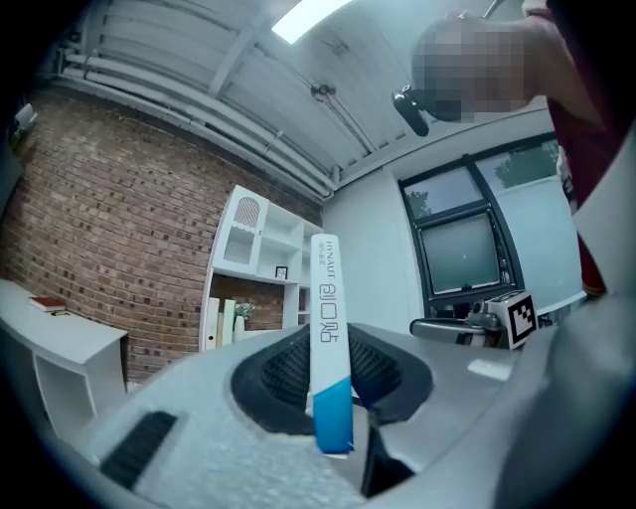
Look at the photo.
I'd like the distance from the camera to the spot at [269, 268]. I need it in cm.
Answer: 137.2cm
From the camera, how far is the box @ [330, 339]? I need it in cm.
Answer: 8.5cm
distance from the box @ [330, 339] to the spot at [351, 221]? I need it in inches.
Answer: 72.4in
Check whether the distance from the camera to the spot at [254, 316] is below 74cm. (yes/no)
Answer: no
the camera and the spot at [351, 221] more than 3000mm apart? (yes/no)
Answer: no
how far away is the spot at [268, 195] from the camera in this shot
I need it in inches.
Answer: 63.1in
